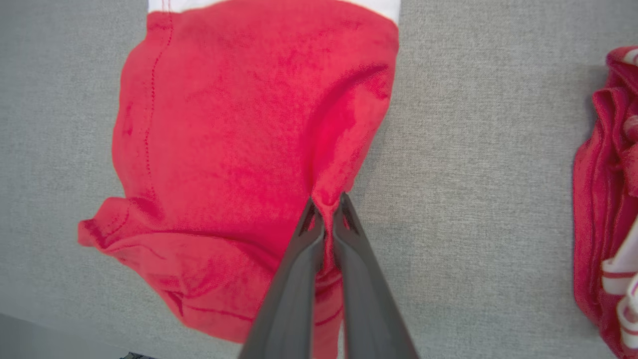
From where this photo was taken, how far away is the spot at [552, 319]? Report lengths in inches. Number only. 5.7
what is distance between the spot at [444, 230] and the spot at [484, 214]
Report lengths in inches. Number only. 1.0
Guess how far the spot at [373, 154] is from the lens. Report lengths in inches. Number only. 6.3
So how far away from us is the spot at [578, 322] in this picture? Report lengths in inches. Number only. 5.6
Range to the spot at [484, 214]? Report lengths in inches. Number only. 5.9
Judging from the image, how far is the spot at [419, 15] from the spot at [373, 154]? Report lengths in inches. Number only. 3.9
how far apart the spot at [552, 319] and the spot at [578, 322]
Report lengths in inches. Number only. 0.7
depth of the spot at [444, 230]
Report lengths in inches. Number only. 6.1
